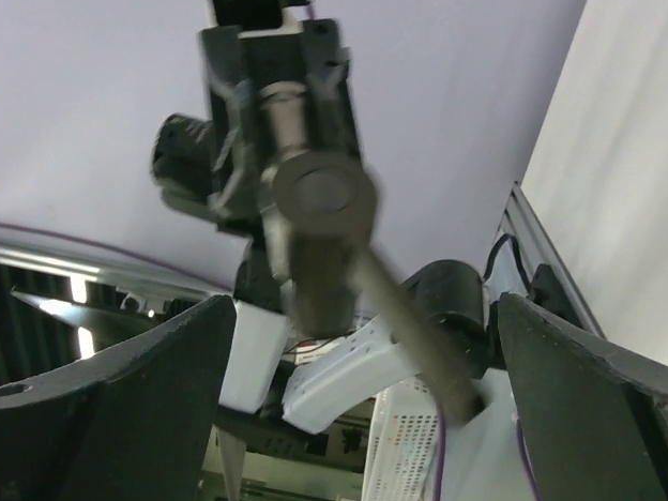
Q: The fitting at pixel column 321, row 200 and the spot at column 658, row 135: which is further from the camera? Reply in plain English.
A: Depth comparison of the fitting at pixel column 321, row 200 and the spot at column 658, row 135: the farther is the spot at column 658, row 135.
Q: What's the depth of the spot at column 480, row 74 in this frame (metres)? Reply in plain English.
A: The spot at column 480, row 74 appears at a camera distance of 0.599m.
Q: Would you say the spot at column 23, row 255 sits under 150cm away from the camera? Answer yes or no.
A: yes
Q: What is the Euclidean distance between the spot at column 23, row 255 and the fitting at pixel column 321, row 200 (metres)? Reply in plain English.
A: The 3D distance between the spot at column 23, row 255 and the fitting at pixel column 321, row 200 comes to 0.866m.
